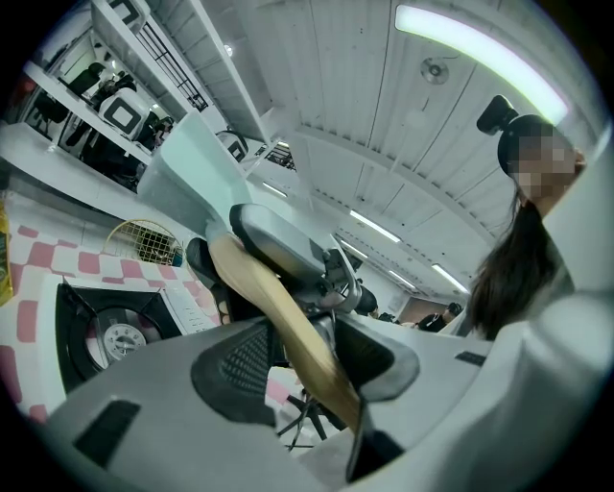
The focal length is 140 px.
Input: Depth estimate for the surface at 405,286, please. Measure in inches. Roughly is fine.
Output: It's about 195 inches away.
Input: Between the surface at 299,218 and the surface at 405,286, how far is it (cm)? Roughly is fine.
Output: Just about 483 centimetres.
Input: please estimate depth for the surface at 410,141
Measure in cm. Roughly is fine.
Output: Around 131 centimetres.
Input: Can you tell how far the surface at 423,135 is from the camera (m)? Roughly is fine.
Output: It's about 1.12 metres away.
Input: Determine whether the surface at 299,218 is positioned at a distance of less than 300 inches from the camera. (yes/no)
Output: Yes
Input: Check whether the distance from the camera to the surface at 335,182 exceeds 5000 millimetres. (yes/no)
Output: No
